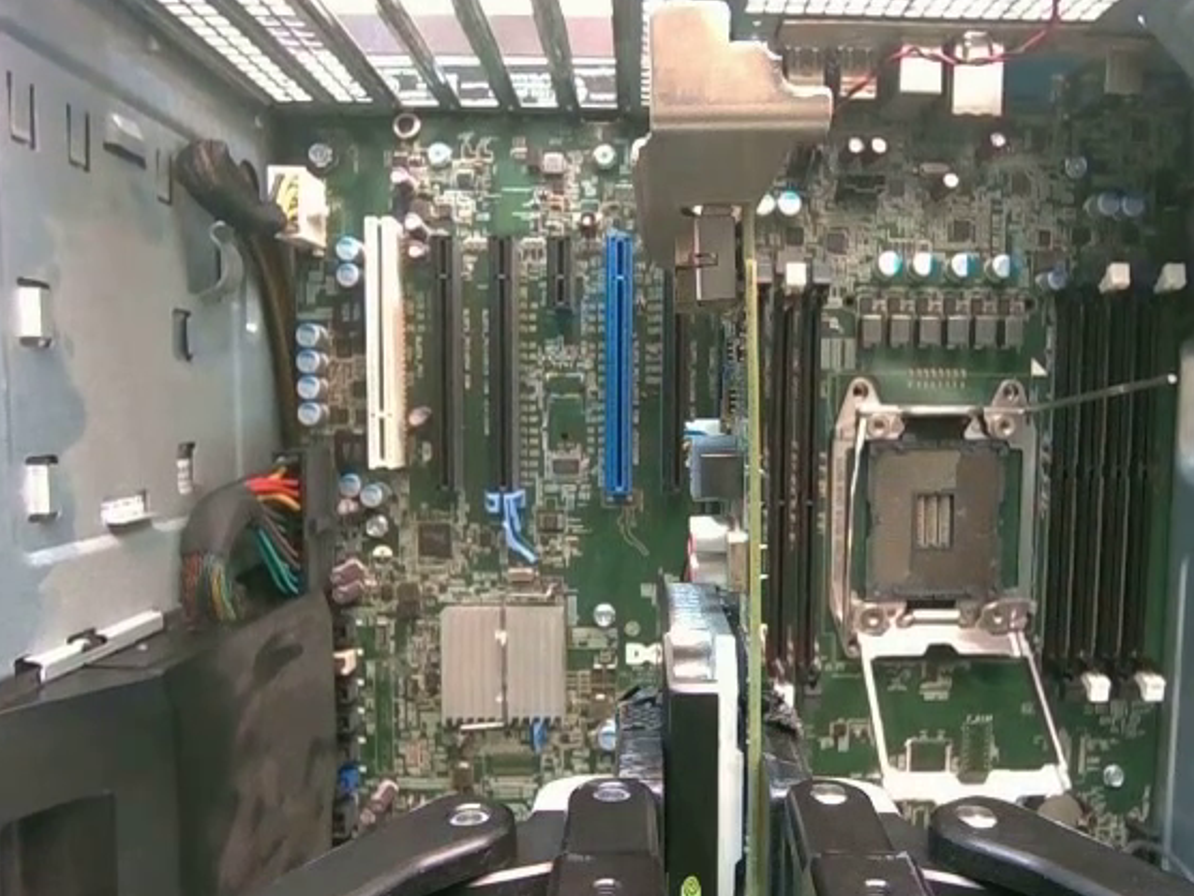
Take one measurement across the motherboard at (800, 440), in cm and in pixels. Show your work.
Actual size ≈ 31.6 cm
Edges: (303, 422), (1169, 454)
Apparent size = √((1169 - 303)² + (454 - 422)²) = 867 px
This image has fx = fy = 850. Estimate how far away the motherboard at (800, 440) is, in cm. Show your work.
Distance from the camera = focal length · actual size / apparent size = 850 · 31.6 / 867 = 31.0 cm
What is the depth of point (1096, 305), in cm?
30.4
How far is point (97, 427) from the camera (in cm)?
20.4
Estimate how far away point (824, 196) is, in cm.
30.1
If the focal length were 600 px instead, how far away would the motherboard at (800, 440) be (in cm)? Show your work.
Distance from the camera = focal length · actual size / apparent size = 600 · 31.6 / 867 = 21.9 cm
